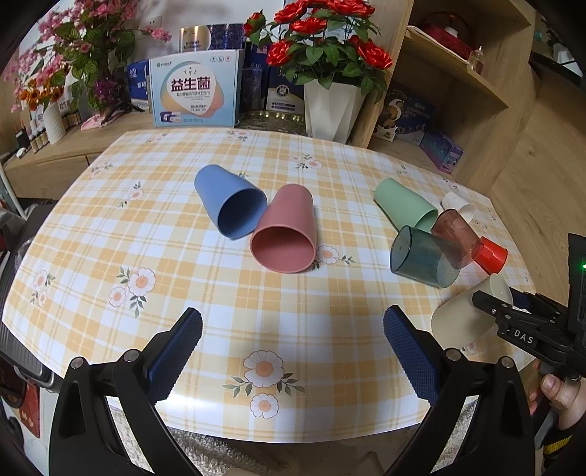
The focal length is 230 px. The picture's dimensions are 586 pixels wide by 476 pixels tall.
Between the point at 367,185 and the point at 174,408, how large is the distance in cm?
46.9

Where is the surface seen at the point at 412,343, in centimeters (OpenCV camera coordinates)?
(5.0, 4.1, 7.6)

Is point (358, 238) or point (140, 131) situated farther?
point (140, 131)

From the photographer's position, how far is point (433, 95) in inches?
24.85

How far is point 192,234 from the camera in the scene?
280 mm

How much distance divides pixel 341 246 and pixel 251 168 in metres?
0.222

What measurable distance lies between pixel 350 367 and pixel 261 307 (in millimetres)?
115

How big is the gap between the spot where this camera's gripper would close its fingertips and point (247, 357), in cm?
11.0

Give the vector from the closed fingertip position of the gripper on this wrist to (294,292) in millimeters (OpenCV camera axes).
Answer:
(3, 20, 122)

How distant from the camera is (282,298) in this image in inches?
9.66

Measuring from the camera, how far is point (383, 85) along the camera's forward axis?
37.9 centimetres

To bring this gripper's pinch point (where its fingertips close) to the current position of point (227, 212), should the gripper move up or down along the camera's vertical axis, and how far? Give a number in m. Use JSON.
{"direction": "up", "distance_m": 0.077}

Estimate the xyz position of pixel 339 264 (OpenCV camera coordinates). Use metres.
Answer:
(0.062, 0.027, 0.289)

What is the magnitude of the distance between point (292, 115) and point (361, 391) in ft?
2.519

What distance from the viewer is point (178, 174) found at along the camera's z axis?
1.178 feet

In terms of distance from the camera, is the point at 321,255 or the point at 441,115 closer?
the point at 321,255

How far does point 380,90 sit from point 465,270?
403mm

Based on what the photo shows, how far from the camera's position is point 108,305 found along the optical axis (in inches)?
7.59

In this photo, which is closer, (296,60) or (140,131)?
(296,60)

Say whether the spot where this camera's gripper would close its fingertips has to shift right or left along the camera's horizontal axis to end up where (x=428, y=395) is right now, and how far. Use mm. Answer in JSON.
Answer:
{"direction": "right", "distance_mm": 50}

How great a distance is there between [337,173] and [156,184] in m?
0.345

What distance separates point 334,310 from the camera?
24.5 cm

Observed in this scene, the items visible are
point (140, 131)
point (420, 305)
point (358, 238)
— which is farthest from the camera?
point (140, 131)

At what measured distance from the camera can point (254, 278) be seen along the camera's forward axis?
25.6 centimetres

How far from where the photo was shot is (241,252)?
0.276m

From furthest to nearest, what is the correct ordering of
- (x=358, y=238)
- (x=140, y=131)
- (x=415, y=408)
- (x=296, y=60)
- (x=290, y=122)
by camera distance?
(x=290, y=122) → (x=140, y=131) → (x=296, y=60) → (x=358, y=238) → (x=415, y=408)

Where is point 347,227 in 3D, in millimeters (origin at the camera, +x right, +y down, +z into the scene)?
(84, -24, 336)
